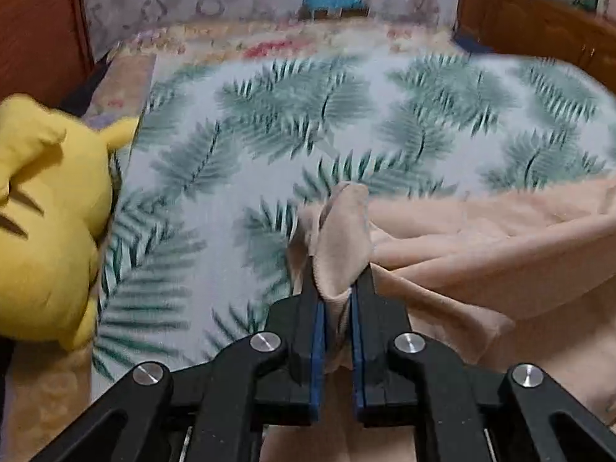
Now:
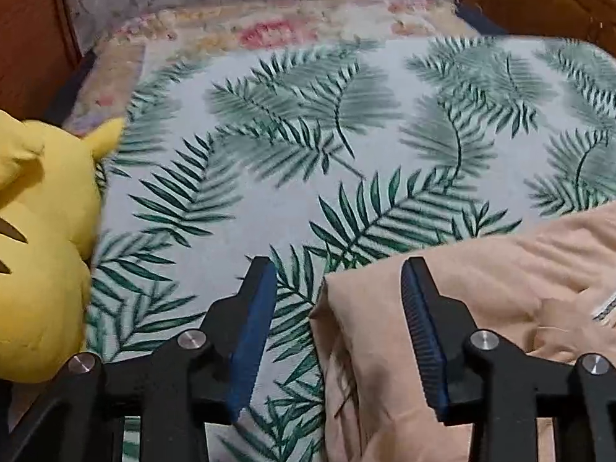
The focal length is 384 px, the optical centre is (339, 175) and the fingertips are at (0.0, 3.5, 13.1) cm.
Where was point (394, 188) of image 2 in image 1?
[364, 167]
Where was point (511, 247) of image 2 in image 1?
[456, 205]
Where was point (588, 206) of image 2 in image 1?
[533, 190]
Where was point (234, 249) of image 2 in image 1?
[232, 204]
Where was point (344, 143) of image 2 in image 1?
[325, 134]
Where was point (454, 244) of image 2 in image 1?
[406, 200]
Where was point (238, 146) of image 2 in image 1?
[240, 133]
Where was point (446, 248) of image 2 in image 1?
[398, 202]
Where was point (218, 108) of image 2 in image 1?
[225, 104]
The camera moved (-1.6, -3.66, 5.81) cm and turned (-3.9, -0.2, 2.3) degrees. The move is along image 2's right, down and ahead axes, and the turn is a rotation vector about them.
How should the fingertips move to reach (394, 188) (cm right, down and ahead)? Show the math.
Same point in image 1: (364, 167)
Lens distortion: small
Corrected for the turn = (364, 167) rotated by (3.9, 0.2, -2.3) degrees = (365, 140)
Disparity in y = 140 − 188 = -48 px
Pixels from centre = 140 − 175 = -35 px
Depth = (focal length × move down − pixels from centre × move ahead) / disparity = (384 × (-3.66) − (-35) × 5.81) / (-48) = (-1405.44 − (-203.35)) / (-48) = -1202.09 / (-48) = 25.0 cm
Right of the camera = (x − centre x) × depth / focal length = (394 − 339) × 25.0 / 384 = 3.6 cm
Down from the camera = (y − centre y) × depth / focal length = (188 − 175) × 25.0 / 384 = 0.8 cm
Offset = (right, down, depth) − fingertips = (3.6, 0.8, 25.0) − (0.0, 3.5, 13.1) = (3.6, -2.7, 11.9) cm
Between the fingers? no
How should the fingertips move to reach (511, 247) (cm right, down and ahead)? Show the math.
Same point in image 1: (456, 205)
Lens distortion: noticeable, but triangulation still works here
Corrected for the turn = (456, 205) rotated by (3.9, 0.2, -2.3) degrees = (458, 174)
Disparity in y = 174 − 247 = -73 px
Pixels from centre = 174 − 175 = -1 px
Depth = (focal length × move down − pixels from centre × move ahead) / disparity = (384 × (-3.66) − (-1) × 5.81) / (-73) = (-1405.44 − (-5.81)) / (-73) = -1399.63 / (-73) = 19.2 cm
Right of the camera ≈ 9.4 cm
Down from the camera ≈ 3.9 cm
Offset = (right, down, depth) − fingertips = (9.4, 3.9, 19.2) − (0.0, 3.5, 13.1) = (9.4, 0.4, 6.1) cm
Between the fingers? no
